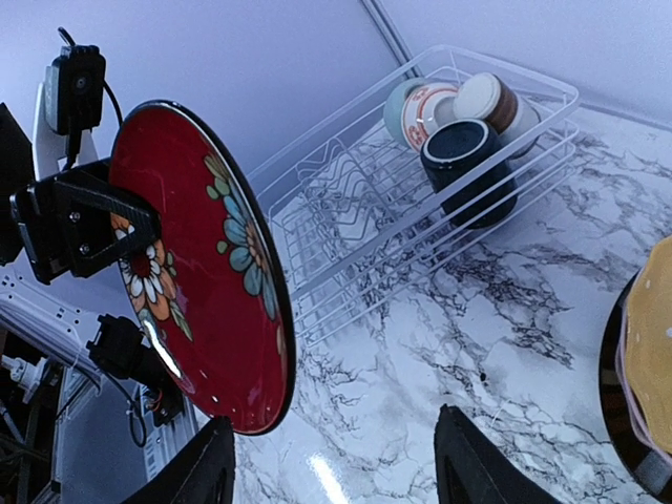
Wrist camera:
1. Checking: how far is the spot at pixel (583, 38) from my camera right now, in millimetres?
333 mm
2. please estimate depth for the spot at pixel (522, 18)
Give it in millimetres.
394 mm
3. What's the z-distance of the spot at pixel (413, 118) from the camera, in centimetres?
43.6 cm
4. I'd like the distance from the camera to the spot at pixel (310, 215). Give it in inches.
24.1 in
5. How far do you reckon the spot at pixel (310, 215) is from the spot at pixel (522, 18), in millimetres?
467 mm
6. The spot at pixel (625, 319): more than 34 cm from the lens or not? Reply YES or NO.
NO
